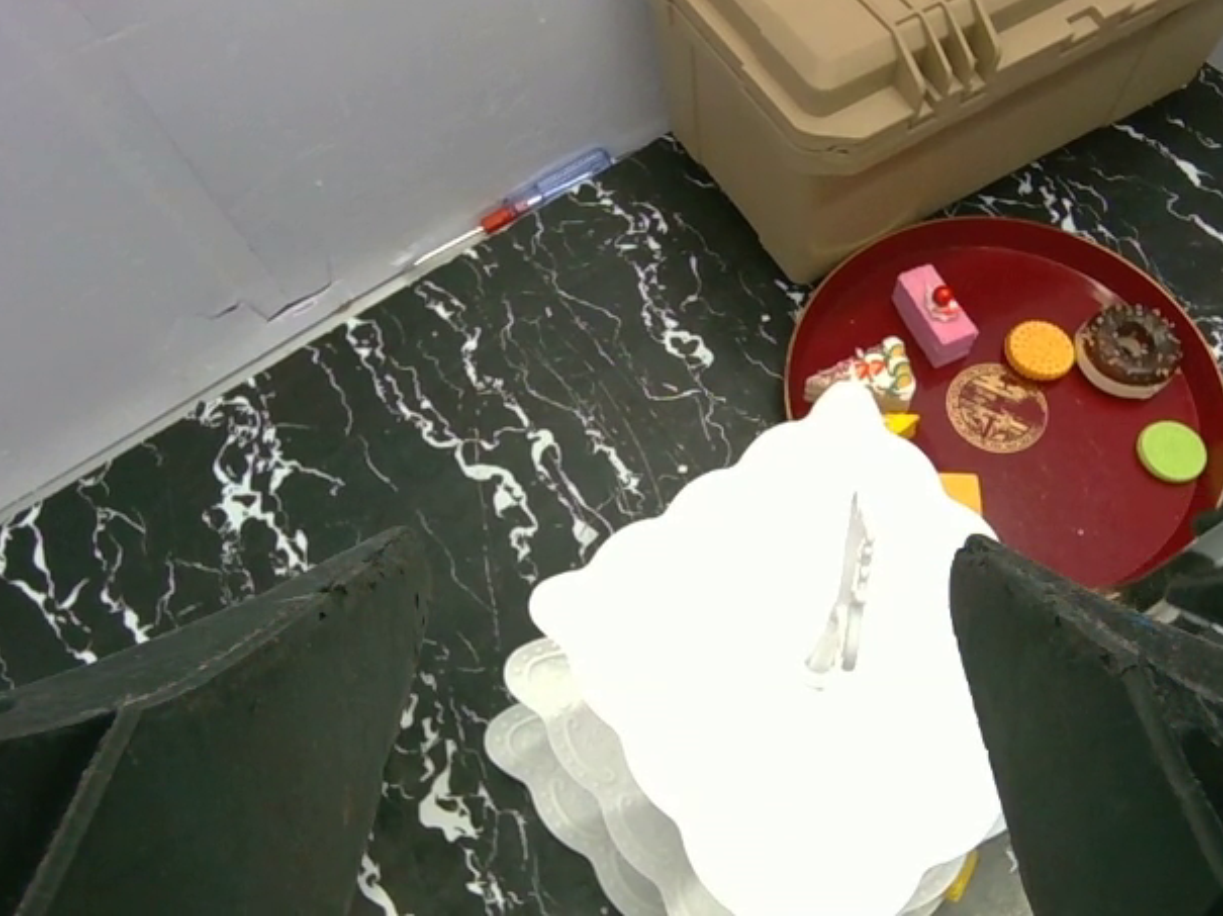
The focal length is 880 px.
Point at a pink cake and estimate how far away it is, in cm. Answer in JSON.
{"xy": [938, 324], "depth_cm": 60.8}
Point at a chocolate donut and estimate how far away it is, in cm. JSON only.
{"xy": [1129, 344], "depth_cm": 60.8}
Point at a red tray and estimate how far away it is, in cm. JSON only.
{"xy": [1082, 510], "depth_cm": 58.2}
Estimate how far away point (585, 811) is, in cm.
49.0
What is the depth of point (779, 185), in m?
0.581
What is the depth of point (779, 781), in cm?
27.5
